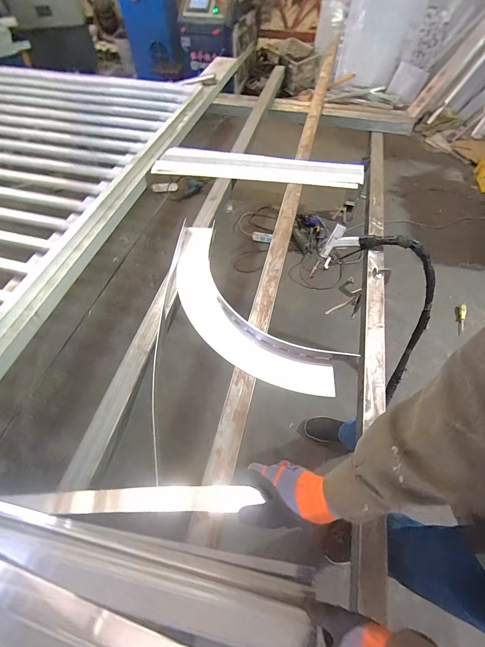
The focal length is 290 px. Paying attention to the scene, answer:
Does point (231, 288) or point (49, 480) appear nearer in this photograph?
point (49, 480)

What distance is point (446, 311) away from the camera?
1531 mm

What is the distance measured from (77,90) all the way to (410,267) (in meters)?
1.973

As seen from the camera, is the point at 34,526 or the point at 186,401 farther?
the point at 186,401

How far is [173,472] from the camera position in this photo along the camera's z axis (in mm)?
1131

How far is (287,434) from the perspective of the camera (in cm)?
124.7

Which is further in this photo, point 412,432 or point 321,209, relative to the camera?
point 321,209

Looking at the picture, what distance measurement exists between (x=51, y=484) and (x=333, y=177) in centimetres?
156.1

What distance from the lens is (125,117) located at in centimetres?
132.0

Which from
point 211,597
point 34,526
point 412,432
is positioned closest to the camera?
point 412,432

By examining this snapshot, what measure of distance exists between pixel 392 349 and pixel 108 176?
4.731ft

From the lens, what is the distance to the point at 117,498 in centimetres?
50.6

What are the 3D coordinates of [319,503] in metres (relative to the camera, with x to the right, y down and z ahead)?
(0.105, 0.245, 0.399)

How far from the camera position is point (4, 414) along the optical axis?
126.6cm

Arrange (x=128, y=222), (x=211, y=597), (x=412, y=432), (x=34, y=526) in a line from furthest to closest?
(x=128, y=222) → (x=34, y=526) → (x=211, y=597) → (x=412, y=432)

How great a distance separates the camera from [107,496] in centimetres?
51.6

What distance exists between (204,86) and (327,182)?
3.373 feet

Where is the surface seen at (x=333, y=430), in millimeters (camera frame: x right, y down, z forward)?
(375, 439, 1205)

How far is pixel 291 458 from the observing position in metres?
1.173

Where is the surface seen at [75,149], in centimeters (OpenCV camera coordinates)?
(-70.8, -73.6, 124.4)

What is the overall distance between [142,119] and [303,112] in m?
0.821

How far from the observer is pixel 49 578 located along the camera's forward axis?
48.9cm

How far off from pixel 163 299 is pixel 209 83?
1.470 m
